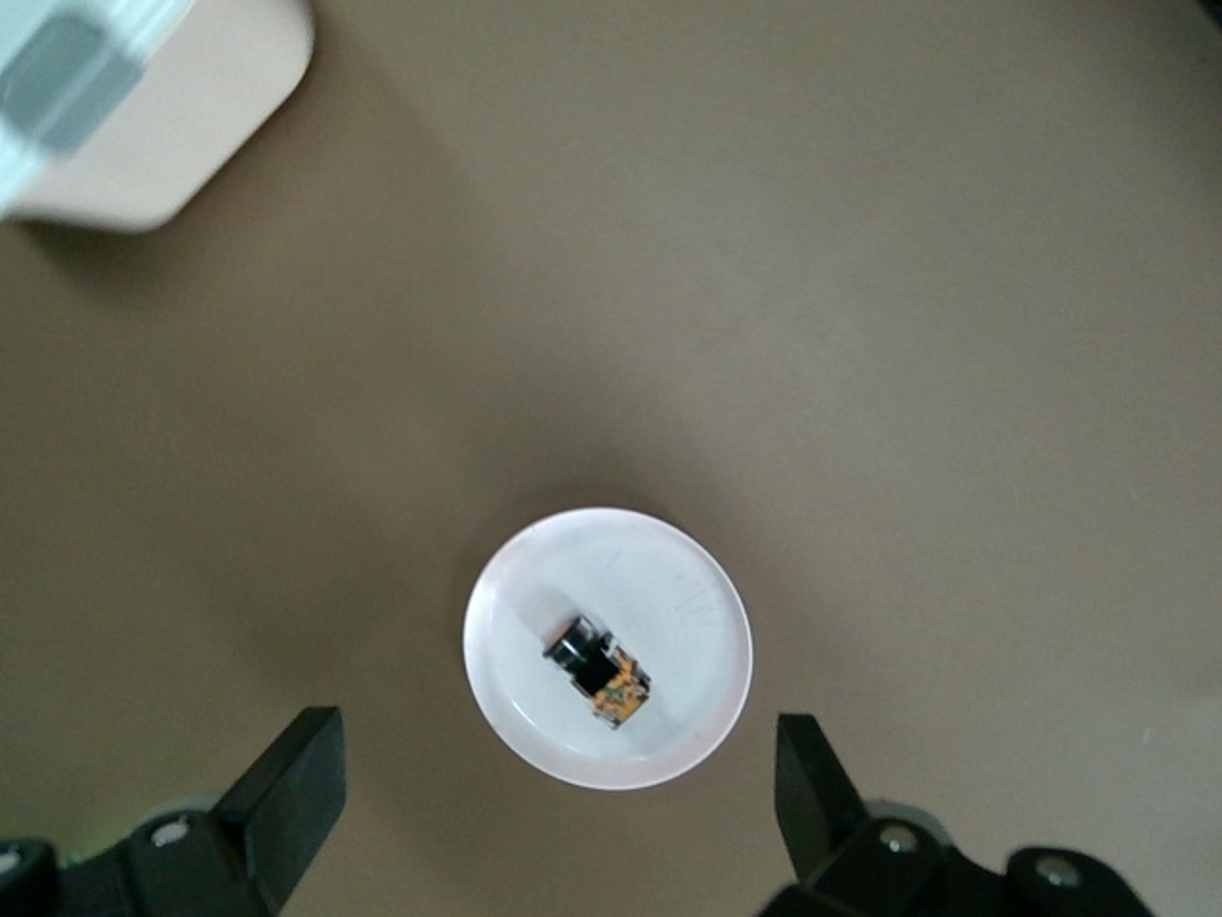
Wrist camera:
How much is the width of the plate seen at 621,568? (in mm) approximately 185 mm
